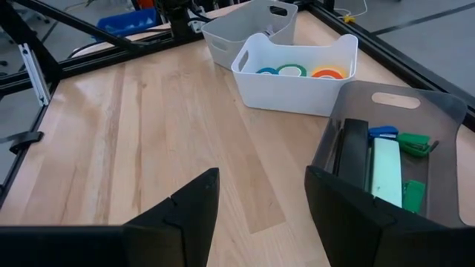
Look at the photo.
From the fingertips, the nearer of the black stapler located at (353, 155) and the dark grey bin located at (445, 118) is the black stapler.
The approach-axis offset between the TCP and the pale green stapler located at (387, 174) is 13 cm.
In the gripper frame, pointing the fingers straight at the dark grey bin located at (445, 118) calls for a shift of 24 cm right and 3 cm down.
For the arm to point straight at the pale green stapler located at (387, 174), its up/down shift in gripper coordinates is 8 cm down.
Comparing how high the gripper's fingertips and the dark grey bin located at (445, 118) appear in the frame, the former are lower.
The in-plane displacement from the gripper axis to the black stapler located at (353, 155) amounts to 13 cm right and 7 cm down.
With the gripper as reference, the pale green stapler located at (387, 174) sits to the right.
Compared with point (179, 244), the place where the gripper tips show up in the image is higher.
